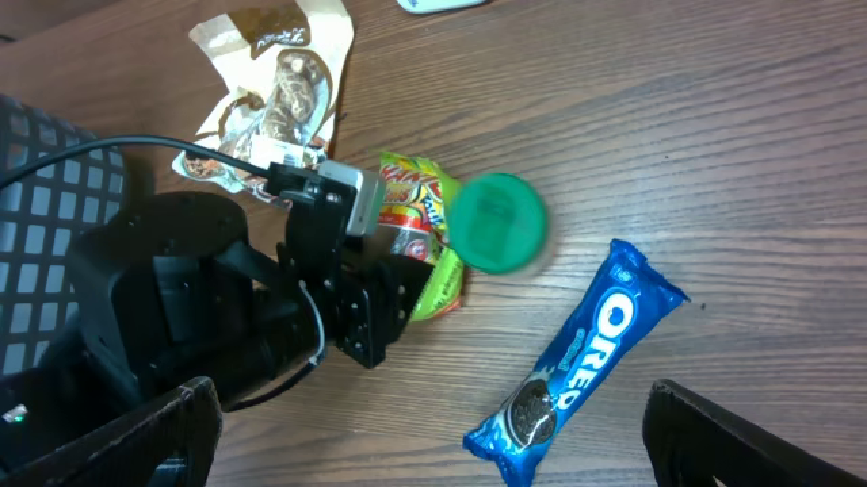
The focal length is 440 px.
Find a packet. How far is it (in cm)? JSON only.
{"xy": [630, 296], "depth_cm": 28.9}
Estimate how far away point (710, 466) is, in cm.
7.5
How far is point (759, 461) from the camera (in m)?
0.063
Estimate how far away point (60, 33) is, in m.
0.656
